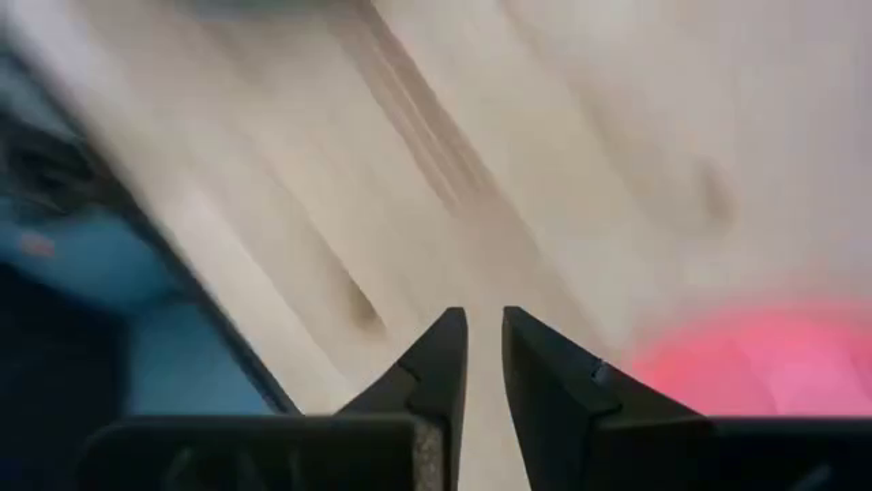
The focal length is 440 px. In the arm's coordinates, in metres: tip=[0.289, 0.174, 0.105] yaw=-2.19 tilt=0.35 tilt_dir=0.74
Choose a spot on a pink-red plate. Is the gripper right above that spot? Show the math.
Pink-red plate: at (763, 368)
Going straight down, the gripper lands at: (542, 222)
Offset right in the image ≈ 0.103 m
Offset up in the image ≈ -0.058 m
Image right, in the arm's axes = (cos(yaw), sin(yaw)) = (cos(-2.19), sin(-2.19)) = (-0.580, -0.814)
Image up, in the arm's axes = (-sin(yaw), cos(yaw)) = (0.814, -0.580)
Move = offset right × image right + offset up × image up = 0.103 × (-0.580, -0.814) + (-0.058) × (0.814, -0.580) = (-0.107, -0.050) m
Target = tip + move = (0.289, 0.174) + (-0.107, -0.050) = (0.182, 0.124) m
Length of the move = √((-0.107)² + (-0.050)²) = 0.118 m
Lined up (within 0.02 m)? 0.118 ≥ 0.02, so no
